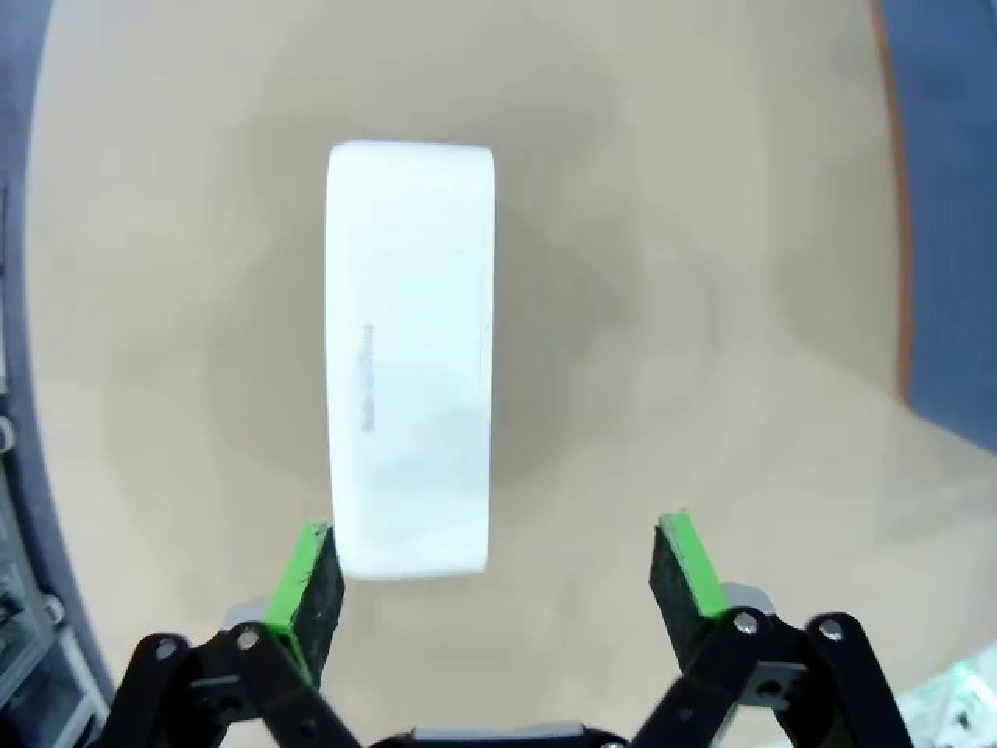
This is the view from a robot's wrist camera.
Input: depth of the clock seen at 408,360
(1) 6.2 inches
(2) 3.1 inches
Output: 1
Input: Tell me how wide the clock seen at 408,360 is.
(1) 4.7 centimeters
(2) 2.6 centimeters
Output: 1
